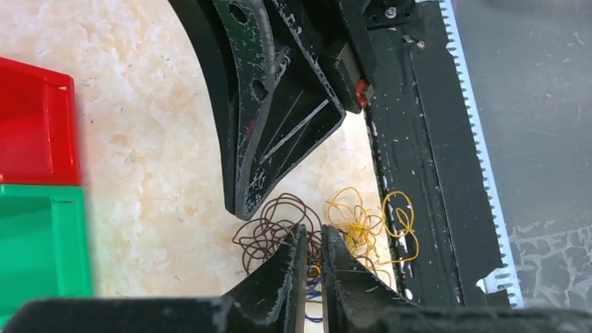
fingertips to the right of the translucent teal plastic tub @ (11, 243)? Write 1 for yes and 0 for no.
1
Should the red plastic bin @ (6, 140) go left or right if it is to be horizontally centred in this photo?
right
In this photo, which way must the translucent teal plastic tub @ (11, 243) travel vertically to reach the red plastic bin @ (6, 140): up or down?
up
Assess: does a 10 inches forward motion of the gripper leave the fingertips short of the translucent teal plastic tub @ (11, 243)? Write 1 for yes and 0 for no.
0
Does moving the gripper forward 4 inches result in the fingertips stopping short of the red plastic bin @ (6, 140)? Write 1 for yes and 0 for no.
1
